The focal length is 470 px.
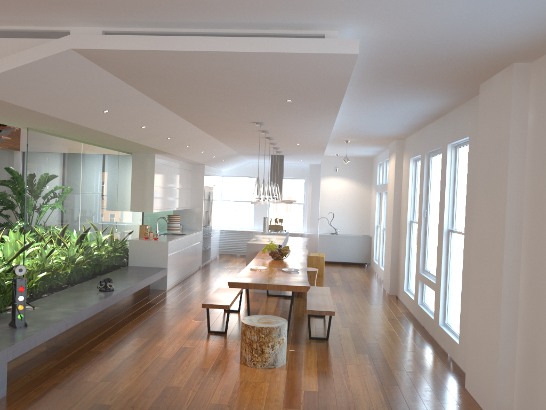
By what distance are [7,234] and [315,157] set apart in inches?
247

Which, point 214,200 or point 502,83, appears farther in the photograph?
point 214,200

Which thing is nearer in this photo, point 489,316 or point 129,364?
point 489,316

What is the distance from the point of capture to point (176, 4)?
266 centimetres

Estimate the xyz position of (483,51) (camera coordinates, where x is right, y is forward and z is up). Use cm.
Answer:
(146, 327, 106)

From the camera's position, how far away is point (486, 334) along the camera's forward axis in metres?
3.80

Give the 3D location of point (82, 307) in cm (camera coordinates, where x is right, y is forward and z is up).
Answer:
(-203, 506, -110)

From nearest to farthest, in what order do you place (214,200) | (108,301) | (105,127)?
(105,127)
(108,301)
(214,200)

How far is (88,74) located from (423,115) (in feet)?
13.0

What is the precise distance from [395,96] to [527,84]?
1.45 m

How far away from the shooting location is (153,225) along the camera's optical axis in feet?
30.1

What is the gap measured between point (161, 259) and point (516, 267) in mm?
5743

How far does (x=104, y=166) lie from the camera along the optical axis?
689cm

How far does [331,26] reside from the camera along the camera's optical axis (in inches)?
115

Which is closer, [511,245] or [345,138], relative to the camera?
[511,245]

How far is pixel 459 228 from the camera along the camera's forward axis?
5338 millimetres

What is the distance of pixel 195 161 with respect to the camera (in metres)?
9.43

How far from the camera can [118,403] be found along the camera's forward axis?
3.66 metres

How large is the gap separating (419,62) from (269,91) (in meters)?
1.21

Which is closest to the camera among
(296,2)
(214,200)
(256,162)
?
(296,2)

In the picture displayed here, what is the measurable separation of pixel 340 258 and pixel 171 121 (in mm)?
7185

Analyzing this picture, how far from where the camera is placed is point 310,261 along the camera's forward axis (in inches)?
387

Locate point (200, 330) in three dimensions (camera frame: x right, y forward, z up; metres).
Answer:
(-0.87, 5.69, -1.50)
